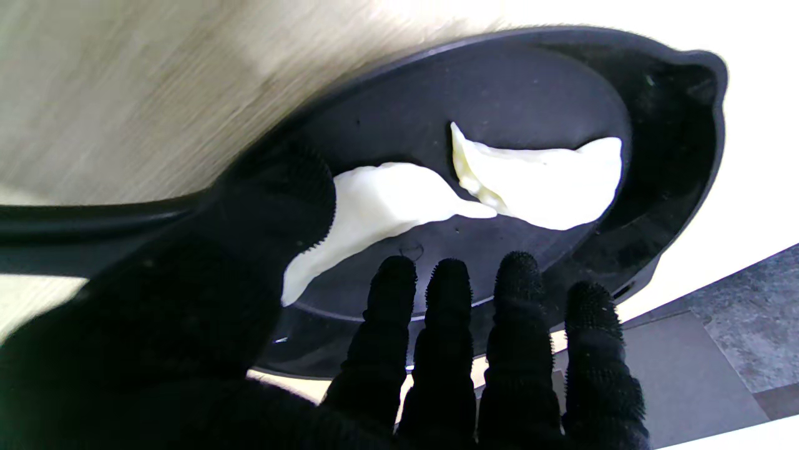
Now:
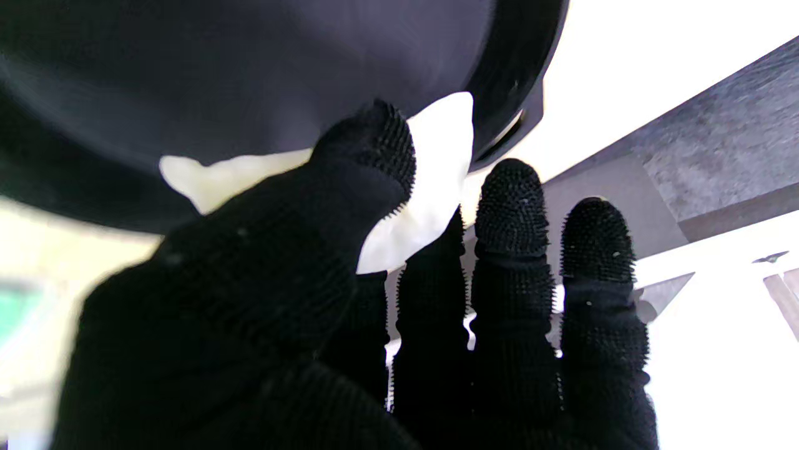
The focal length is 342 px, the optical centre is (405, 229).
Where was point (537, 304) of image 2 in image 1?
moved
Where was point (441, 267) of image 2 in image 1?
moved
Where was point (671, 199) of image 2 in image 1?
[740, 366]
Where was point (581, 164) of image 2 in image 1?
[638, 317]
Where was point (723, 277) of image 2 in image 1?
out of view
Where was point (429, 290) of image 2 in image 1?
moved
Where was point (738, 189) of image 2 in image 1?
out of view
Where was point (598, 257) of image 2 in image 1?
moved
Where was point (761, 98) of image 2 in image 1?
out of view
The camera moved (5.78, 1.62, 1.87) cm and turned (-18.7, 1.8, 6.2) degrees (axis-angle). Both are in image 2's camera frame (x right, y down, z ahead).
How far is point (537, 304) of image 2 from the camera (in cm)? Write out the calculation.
Match in image 1: it moved, so can't triangulate
Depth ~ 10.8 cm
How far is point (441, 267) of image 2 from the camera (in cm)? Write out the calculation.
Match in image 1: it moved, so can't triangulate
Depth ~ 12.1 cm
